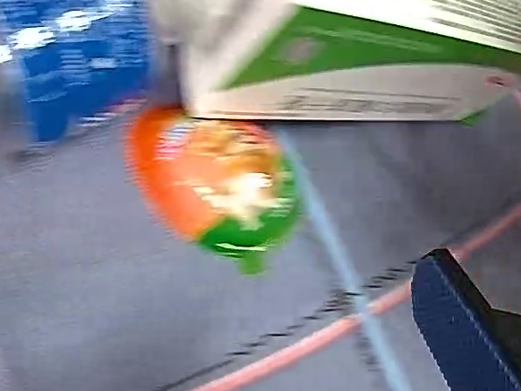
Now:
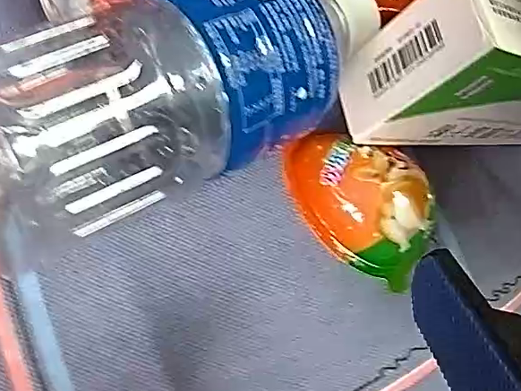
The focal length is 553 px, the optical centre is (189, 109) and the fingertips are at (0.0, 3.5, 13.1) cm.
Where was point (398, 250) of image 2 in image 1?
[244, 229]
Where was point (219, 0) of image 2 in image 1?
out of view
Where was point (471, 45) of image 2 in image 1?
[279, 4]
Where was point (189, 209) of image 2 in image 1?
[21, 181]
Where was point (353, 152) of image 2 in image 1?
[194, 126]
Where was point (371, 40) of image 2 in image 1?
[210, 10]
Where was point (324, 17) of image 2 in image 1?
out of view
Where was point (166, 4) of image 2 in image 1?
out of view
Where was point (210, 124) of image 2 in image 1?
[4, 95]
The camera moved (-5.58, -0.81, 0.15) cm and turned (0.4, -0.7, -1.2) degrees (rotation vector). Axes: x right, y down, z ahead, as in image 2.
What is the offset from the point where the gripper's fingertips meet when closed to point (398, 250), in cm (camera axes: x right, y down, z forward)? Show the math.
Match in image 1: (244, 229)
Lens distortion: too large to triangulate
Depth by eye ≈ 18.9 cm
Right of the camera ≈ 7.7 cm
Down from the camera ≈ 5.2 cm
From the fingertips = (right, down, depth) - fingertips = (7.7, 5.2, 18.9) - (0.0, 3.5, 13.1) = (7.7, 1.7, 5.8) cm
Is that point where the fingertips would close? no
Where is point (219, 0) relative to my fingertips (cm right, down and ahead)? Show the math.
Match in image 1: out of view, so can't triangulate
Depth by eye ≈ 15.4 cm
Right of the camera = (x - centre x) · depth / focal length = (219 - 189) · 15.4 / 553 = 0.8 cm
Down from the camera = (y - centre y) · depth / focal length = (0 - 109) · 15.4 / 553 = -3.0 cm
From the fingertips = (right, down, depth) - fingertips = (0.8, -3.0, 15.4) - (0.0, 3.5, 13.1) = (0.8, -6.5, 2.3) cm
Is that point where the fingertips would close? no
